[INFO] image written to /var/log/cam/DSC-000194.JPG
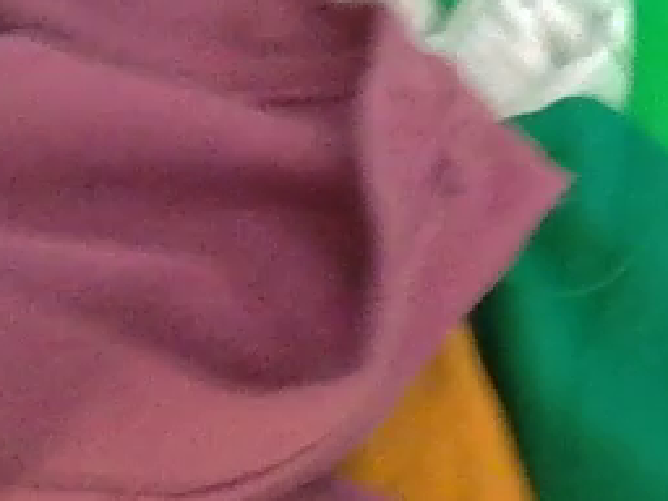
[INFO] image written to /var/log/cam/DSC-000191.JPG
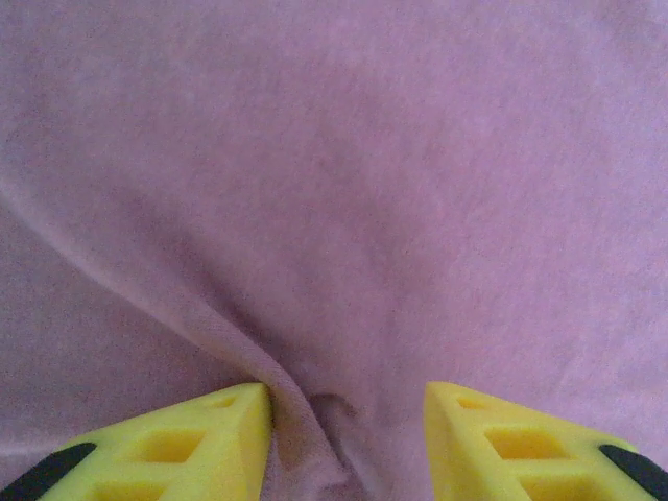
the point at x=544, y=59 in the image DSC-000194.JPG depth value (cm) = 21.6
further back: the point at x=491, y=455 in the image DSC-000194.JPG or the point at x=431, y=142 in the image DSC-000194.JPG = point at x=491, y=455 in the image DSC-000194.JPG
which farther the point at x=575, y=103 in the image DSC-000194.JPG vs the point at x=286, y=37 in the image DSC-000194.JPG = point at x=575, y=103 in the image DSC-000194.JPG
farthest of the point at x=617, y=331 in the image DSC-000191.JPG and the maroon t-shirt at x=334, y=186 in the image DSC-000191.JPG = point at x=617, y=331 in the image DSC-000191.JPG
